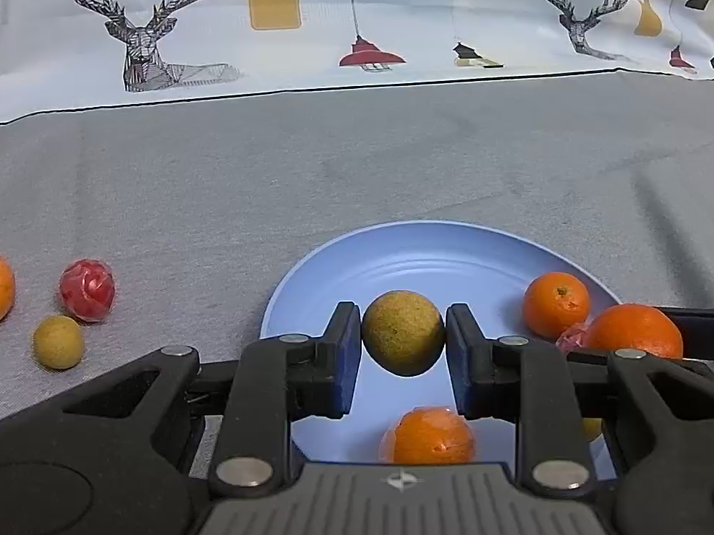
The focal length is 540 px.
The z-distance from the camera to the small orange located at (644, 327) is 6.5 inches.
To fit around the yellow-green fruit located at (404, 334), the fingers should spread 0.9 inches.
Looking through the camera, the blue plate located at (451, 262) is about 12.8 inches away.
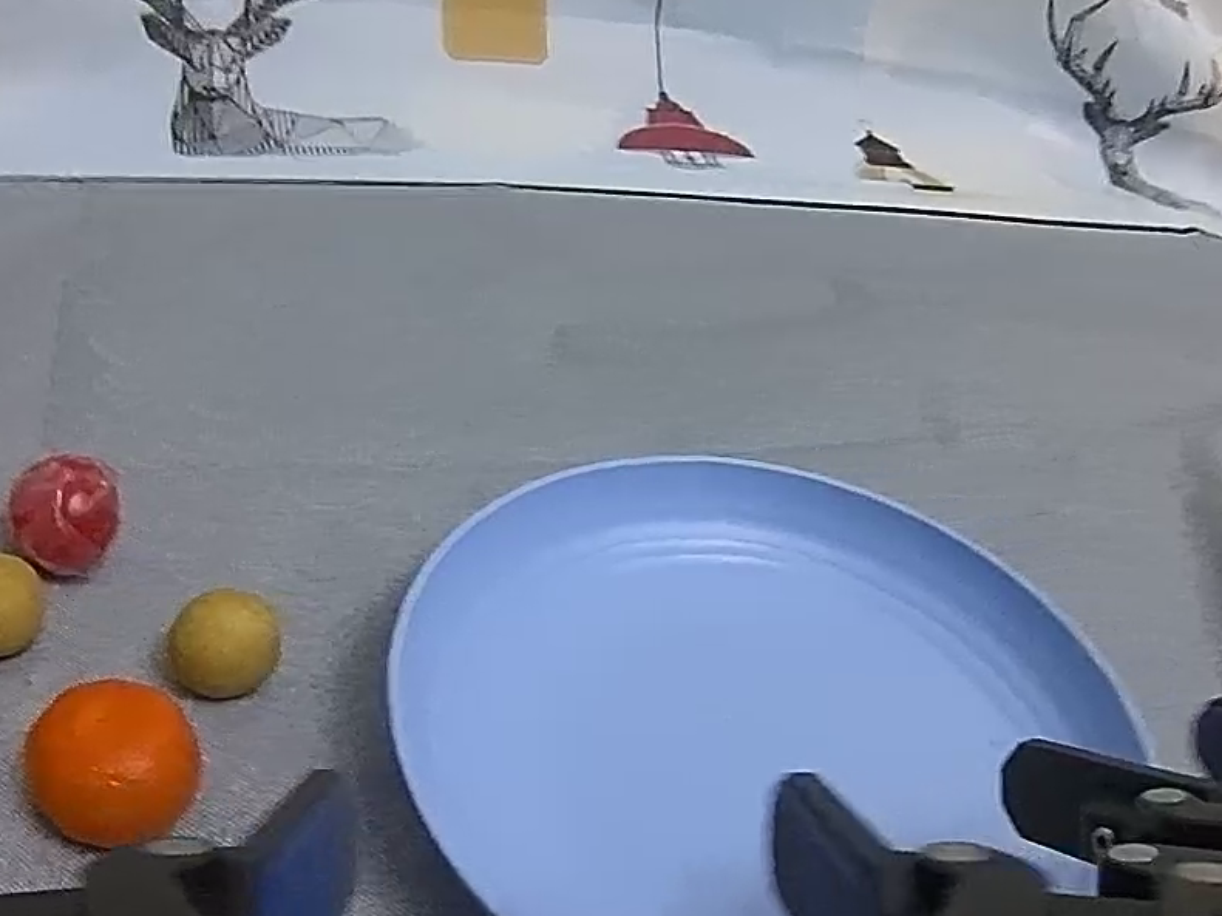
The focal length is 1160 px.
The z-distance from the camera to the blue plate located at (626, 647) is 12.3 inches.
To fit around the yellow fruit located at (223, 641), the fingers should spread 1.1 inches.
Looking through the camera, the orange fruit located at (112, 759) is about 8.9 inches away.
